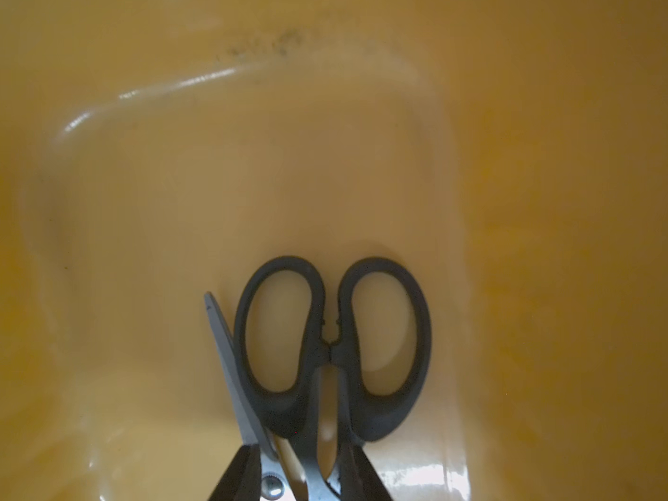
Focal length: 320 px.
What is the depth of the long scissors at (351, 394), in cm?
10.7
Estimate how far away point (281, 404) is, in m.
0.10
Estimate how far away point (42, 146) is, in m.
0.11
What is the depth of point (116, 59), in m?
0.10
